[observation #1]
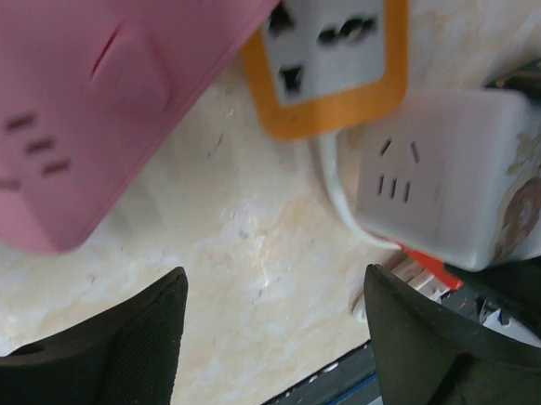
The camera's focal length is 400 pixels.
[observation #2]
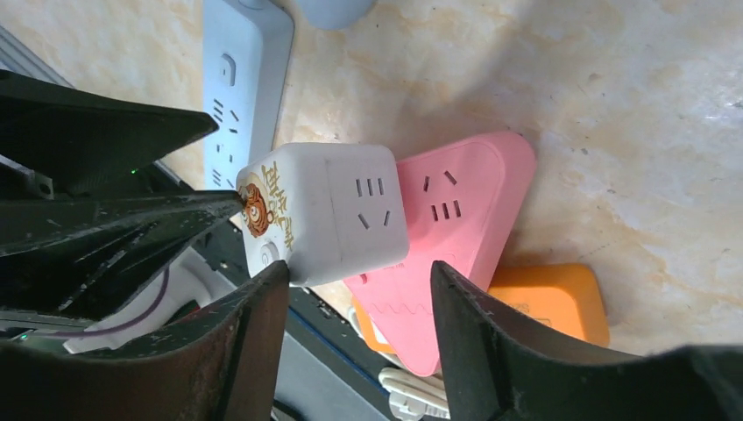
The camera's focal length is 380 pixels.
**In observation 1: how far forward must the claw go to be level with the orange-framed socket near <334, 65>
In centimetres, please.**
2.8 cm.

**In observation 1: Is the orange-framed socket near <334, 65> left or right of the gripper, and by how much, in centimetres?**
Right by 1.6 cm.

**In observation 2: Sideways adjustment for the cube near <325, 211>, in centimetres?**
Left by 1.4 cm.

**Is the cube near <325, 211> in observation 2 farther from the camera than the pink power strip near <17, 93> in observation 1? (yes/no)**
Yes.

